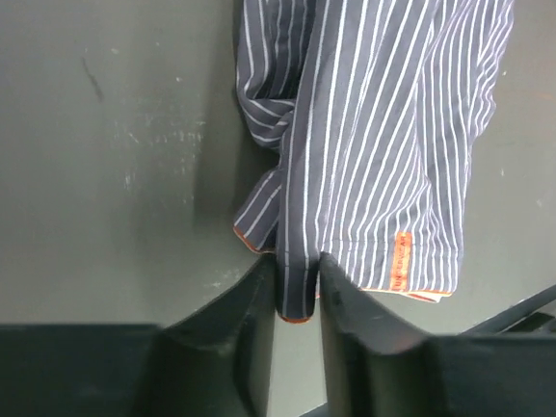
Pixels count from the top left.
Out of the spot at (197,325) and the spot at (278,70), closest to the camera is the spot at (197,325).
The Euclidean distance from the spot at (89,290) to the spot at (278,70) measures 4.4 inches.
Looking through the camera, the spot at (452,90) is about 8.0 inches away.
The camera sees the spot at (16,50) at a depth of 4.4 inches.
